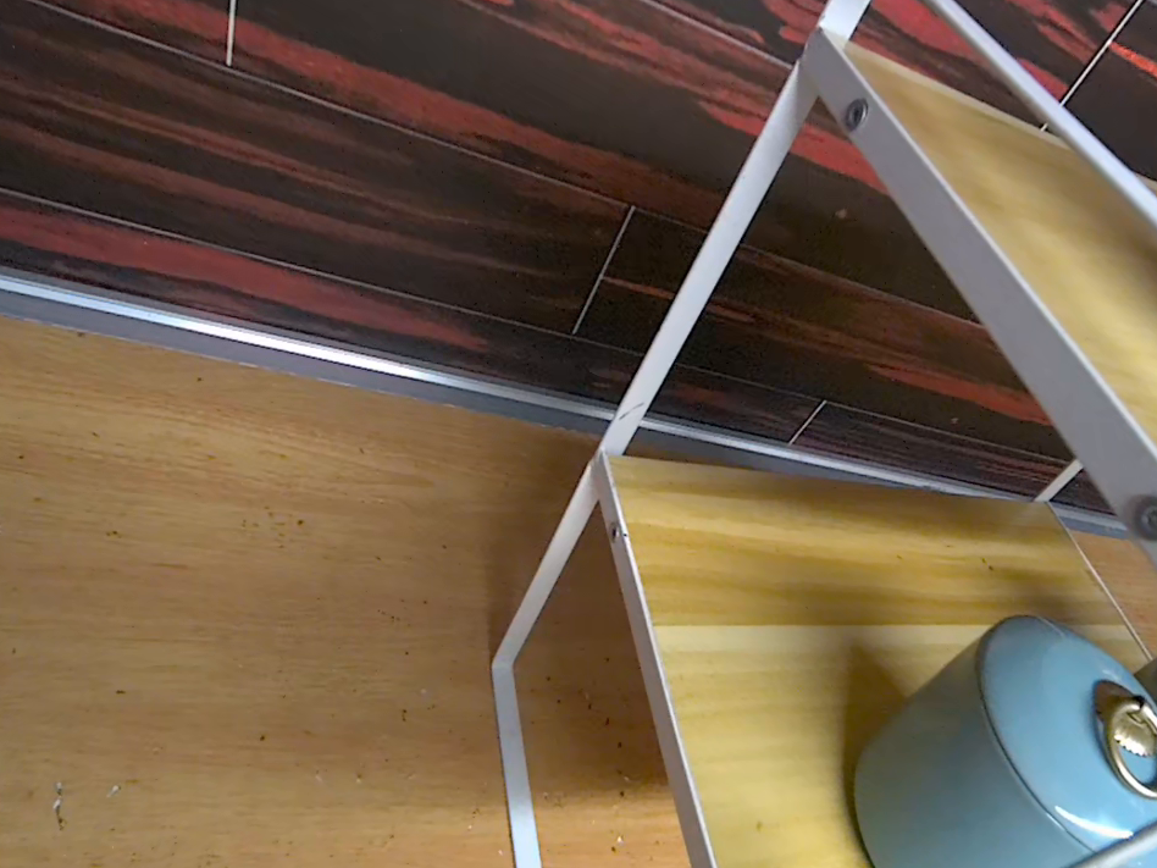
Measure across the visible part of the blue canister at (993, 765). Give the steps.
Real size ≈ 9.5 cm
Edge pixels: (860, 835), (1142, 688)
Size in pixels = sqrt((1142 - 860)^2 + (835 - 688)^2) = 318 px
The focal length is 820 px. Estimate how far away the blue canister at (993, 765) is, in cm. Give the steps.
Depth = focal length * real size / size in pixels = 820 * 9.5 / 318 = 24.5 cm
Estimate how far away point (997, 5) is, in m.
0.448
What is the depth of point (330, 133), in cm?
44.0
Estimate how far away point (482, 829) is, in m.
0.389
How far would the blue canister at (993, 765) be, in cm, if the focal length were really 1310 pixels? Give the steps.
Depth = focal length * real size / size in pixels = 1310 * 9.5 / 318 = 39.1 cm
